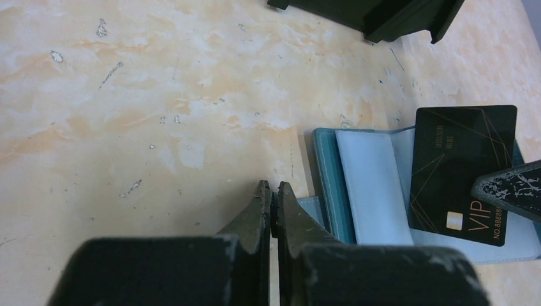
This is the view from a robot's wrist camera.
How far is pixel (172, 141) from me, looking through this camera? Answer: 5 in
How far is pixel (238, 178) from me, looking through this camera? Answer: 6 in
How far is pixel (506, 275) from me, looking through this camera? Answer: 9 in
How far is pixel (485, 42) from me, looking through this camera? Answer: 14 in
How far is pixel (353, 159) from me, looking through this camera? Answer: 7 in
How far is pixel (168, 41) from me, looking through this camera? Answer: 6 in
